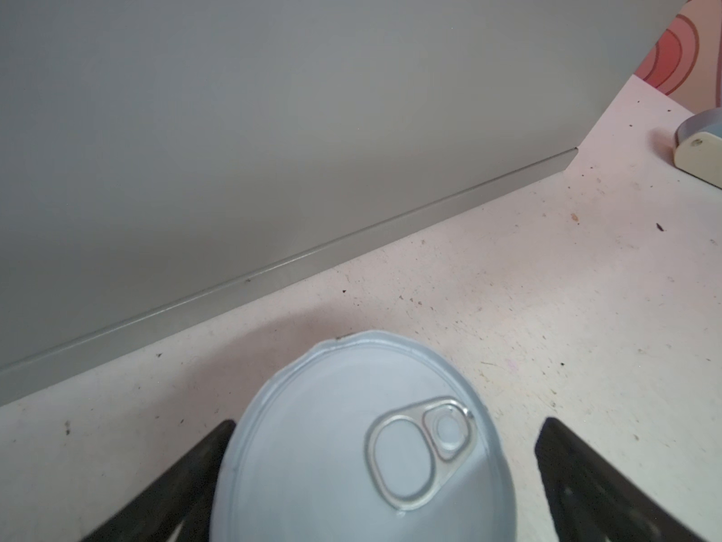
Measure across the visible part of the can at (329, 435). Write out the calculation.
True size ≈ 7.3 cm
Edges: (231, 436), (498, 435)
Apparent size = √((498 - 231)² + (436 - 435)²) = 267 px
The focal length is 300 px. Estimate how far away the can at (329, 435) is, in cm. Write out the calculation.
Depth = focal length × true size / apparent size = 300 × 7.3 / 267 = 8.2 cm
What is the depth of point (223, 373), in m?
0.140
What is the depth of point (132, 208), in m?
0.093
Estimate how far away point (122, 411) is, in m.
0.126
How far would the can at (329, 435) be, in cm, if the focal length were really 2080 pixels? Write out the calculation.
Depth = focal length × true size / apparent size = 2080 × 7.3 / 267 = 56.9 cm
